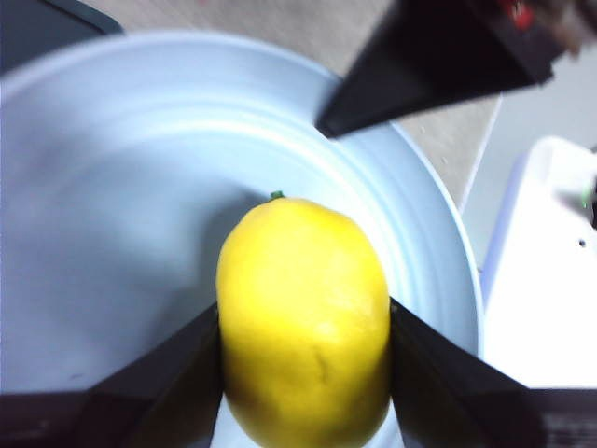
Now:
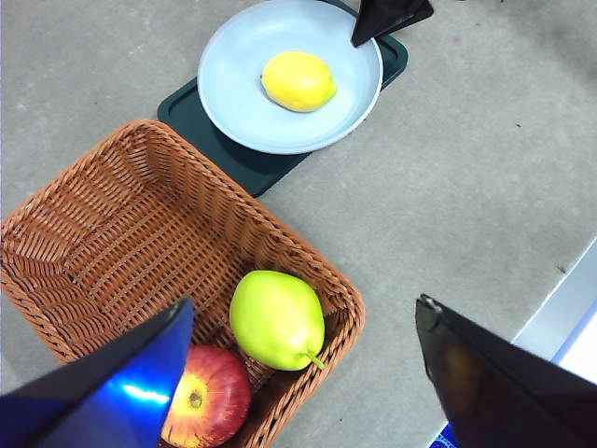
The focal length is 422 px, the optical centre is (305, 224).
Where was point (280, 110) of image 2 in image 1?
out of view
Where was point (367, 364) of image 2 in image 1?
out of view
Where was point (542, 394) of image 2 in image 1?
on the gripper
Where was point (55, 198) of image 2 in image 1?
out of view
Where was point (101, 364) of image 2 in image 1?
on the gripper
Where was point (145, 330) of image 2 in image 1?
on the gripper
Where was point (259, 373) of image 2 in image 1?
out of view
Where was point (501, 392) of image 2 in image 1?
on the gripper
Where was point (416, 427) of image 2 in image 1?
out of view
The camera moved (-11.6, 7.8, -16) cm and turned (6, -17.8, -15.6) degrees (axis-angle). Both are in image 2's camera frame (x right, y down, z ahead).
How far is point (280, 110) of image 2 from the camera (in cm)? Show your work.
Same point in image 1: out of view, so can't triangulate
Depth by eye ≈ 47.7 cm
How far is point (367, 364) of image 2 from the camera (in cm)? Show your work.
Same point in image 1: out of view, so can't triangulate
Depth by eye ≈ 37.8 cm
